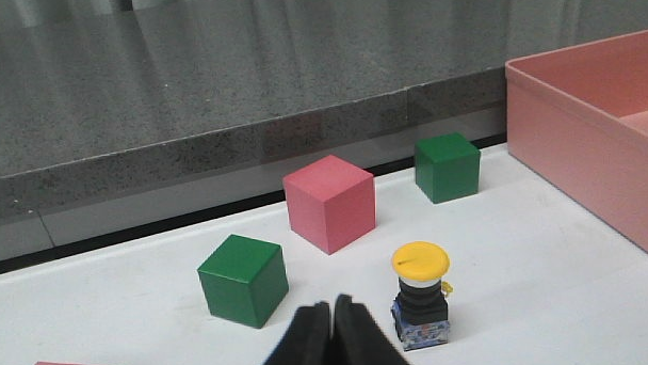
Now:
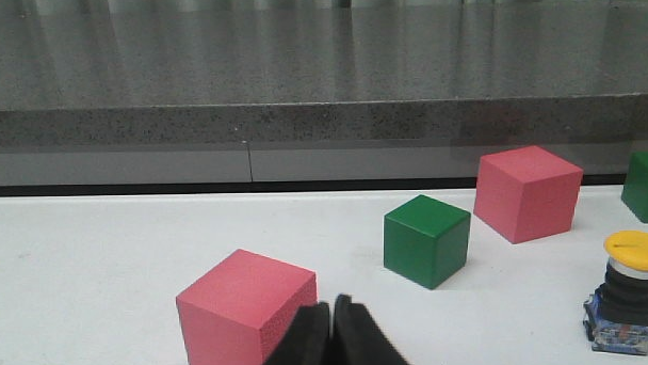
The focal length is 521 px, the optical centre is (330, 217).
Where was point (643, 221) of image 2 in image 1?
[433, 202]
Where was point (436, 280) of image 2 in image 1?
[261, 318]
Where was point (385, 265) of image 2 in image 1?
[211, 313]
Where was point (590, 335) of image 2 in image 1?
[400, 338]
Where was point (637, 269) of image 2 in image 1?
[421, 280]
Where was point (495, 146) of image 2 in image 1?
[297, 159]
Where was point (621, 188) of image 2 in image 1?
[414, 171]
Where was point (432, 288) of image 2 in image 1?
[260, 327]
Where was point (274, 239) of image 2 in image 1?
[90, 313]
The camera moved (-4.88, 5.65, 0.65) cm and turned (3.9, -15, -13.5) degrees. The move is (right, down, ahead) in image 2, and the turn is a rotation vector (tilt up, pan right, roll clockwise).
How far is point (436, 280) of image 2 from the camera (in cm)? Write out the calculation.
Same point in image 1: (261, 318)
Lens distortion: small
Without the rotation = (261, 318) rotated by (-3.9, 15, 13.5) degrees = (371, 351)
Parallax in y = 351 - 280 = 71 px
Pixels from centre = 351 - 217 = 134 px
Depth = (focal length * move down - pixels from centre * move ahead) / parallax = (521 * 5.65 - 134 * 0.65) / 71 = (2943.65 - 87.1) / 71 = 2856.55 / 71 = 40.2 cm
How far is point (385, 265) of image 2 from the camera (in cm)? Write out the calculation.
Same point in image 1: (211, 313)
Lens distortion: small
Without the rotation = (211, 313) rotated by (-3.9, 15, 13.5) degrees = (325, 332)
Parallax in y = 332 - 265 = 67 px
Pixels from centre = 332 - 217 = 115 px
Depth = (focal length * move down - pixels from centre * move ahead) / parallax = (521 * 5.65 - 115 * 0.65) / 67 = (2943.65 - 74.75) / 67 = 2868.9 / 67 = 42.8 cm
